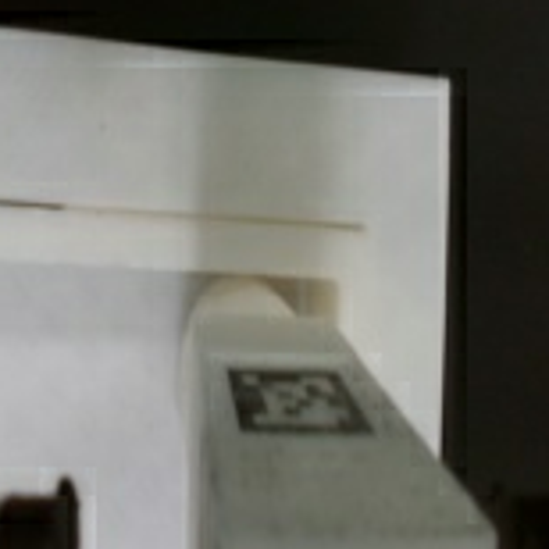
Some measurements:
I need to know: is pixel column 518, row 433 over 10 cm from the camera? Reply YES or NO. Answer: YES
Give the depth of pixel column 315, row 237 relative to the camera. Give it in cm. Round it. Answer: 13 cm
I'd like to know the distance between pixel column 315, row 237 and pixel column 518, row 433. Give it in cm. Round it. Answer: 8 cm
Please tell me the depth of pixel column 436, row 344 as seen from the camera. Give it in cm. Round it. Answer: 14 cm
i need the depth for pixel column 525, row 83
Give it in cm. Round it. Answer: 17 cm
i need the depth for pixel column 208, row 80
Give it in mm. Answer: 120 mm
